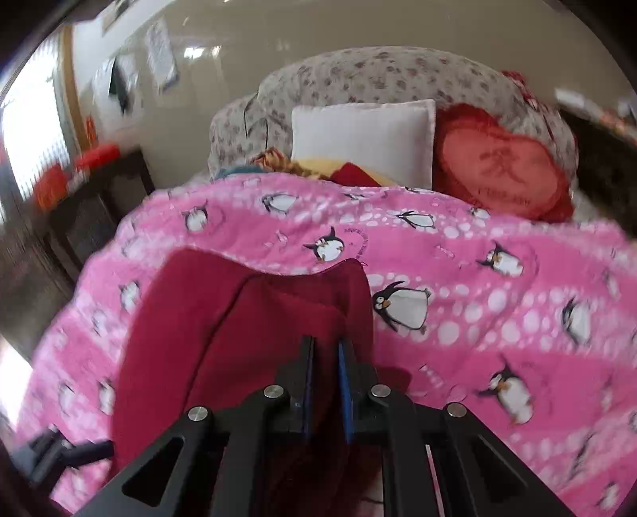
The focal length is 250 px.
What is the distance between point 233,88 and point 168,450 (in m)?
1.265

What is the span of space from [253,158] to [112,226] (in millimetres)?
2112

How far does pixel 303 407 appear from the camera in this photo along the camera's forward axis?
0.070 m

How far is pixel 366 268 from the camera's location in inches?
9.04

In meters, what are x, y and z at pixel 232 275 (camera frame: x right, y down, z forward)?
(-0.059, -0.004, 0.159)

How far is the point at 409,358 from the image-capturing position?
163 mm

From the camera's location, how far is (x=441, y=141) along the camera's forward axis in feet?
1.667

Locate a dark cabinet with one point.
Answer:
[92, 214]

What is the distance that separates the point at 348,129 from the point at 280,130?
10.12 inches

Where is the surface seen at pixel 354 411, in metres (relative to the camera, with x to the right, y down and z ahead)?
(0.011, 0.040, 0.068)

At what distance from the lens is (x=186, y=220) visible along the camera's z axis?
298 mm

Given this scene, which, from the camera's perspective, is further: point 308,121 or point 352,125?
point 308,121

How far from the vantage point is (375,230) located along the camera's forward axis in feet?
0.867

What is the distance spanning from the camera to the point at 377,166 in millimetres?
510

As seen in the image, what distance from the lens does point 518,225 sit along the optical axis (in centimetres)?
22.9

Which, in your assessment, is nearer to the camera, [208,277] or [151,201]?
[208,277]

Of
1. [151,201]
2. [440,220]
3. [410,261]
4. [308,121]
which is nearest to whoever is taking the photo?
[410,261]

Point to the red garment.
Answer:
(223, 318)

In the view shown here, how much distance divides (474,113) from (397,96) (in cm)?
22.5
